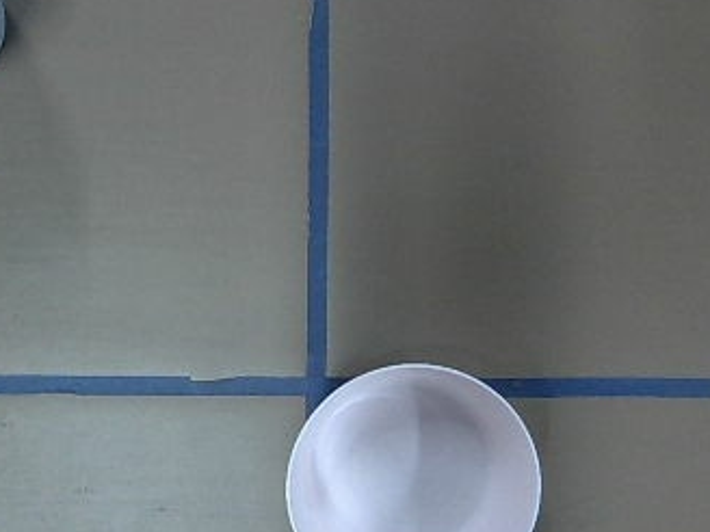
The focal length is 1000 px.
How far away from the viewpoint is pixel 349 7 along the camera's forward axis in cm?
50.1

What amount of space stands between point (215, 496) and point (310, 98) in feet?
0.68

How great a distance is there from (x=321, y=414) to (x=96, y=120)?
18.3cm

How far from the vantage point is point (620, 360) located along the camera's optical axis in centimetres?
51.3

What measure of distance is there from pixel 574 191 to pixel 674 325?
8.5cm

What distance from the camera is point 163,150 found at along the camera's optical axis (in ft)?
1.63

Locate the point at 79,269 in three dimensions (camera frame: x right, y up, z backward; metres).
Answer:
(-0.139, -0.001, -0.498)

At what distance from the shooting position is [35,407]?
49.8 cm

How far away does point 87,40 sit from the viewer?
1.623 feet

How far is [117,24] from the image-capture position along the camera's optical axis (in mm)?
495

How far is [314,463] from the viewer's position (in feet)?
1.65

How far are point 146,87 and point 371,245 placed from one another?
13.6 centimetres

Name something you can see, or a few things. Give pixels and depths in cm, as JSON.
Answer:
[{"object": "pale pink bowl", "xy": [416, 487], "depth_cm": 50.7}]

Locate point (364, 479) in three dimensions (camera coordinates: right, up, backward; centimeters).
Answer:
(0.5, -10.9, -50.6)

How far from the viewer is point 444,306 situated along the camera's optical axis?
508mm
